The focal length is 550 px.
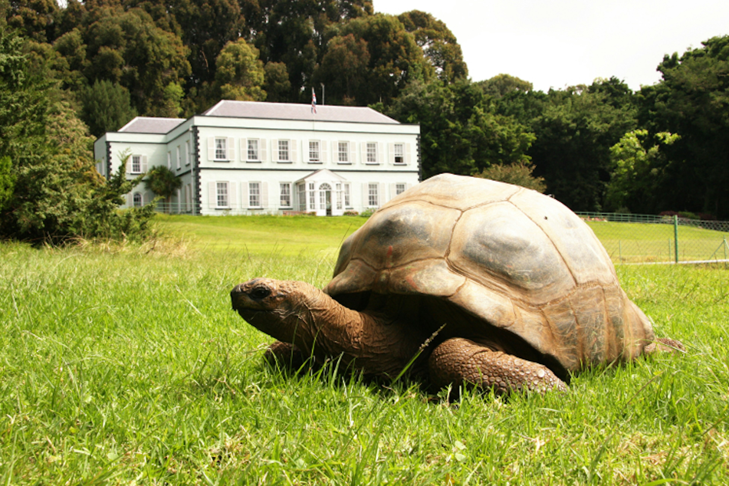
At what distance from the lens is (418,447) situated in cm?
179

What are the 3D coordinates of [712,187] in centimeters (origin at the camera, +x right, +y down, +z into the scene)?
(2338, -375, 3666)

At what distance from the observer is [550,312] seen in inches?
99.7

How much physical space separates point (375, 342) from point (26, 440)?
1.36 m

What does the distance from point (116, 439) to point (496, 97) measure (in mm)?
70618

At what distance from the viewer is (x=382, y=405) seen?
210 cm

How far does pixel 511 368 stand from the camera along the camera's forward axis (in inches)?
92.9

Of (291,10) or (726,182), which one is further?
(291,10)

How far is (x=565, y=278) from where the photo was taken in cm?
267

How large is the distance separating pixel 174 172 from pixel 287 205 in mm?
8908

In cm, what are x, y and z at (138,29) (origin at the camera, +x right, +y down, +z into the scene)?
(-2111, -2001, 5112)

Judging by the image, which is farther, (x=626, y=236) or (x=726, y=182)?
(x=726, y=182)

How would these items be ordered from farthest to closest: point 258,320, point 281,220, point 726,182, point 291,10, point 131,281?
point 291,10, point 726,182, point 281,220, point 131,281, point 258,320

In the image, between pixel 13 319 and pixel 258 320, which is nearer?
pixel 258 320

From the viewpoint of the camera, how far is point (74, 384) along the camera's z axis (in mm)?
2027

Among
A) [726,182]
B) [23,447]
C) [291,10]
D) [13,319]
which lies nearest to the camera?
[23,447]

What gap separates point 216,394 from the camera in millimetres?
2182

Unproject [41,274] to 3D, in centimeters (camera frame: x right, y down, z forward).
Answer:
(-306, 30, 519)

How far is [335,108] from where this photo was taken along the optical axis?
144ft

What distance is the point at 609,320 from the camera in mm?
2814

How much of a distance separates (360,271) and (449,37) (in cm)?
7244

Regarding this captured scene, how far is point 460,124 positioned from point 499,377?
46341mm

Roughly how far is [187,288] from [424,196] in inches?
128
